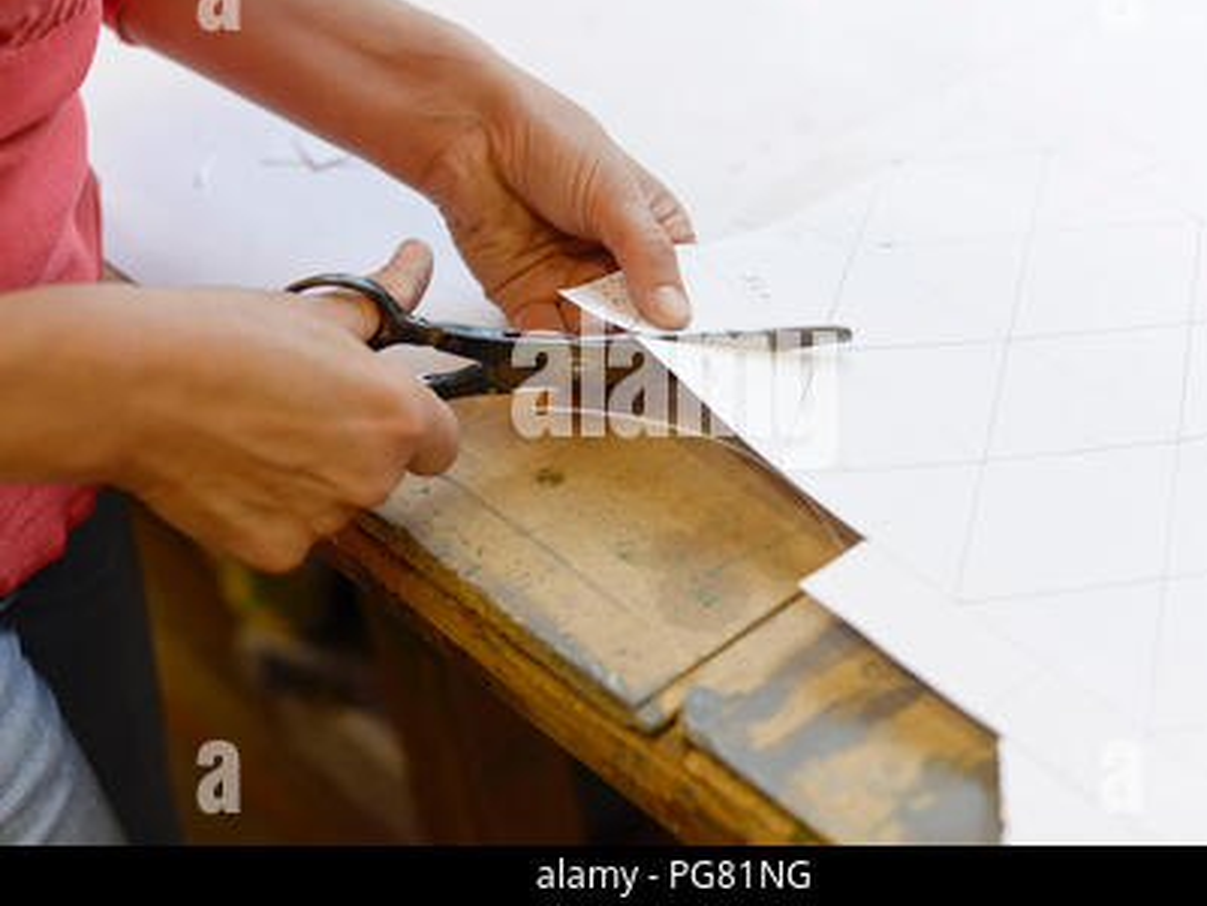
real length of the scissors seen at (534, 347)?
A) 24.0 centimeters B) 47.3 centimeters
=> A) 24.0 centimeters
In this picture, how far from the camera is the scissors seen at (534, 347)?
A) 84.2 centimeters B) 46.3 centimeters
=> A) 84.2 centimeters
